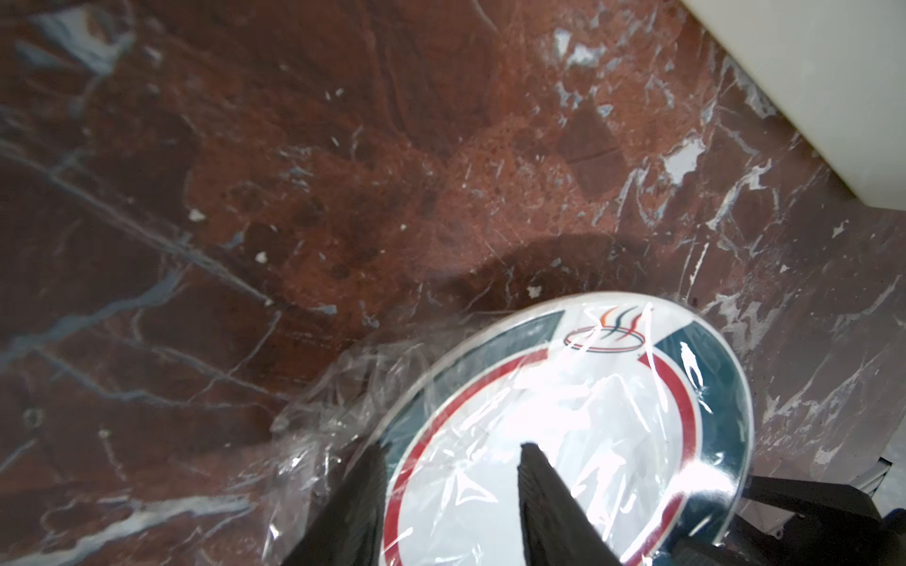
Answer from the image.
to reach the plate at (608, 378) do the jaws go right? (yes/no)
Yes
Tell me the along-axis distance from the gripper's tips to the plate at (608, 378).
Roughly 3.3 cm
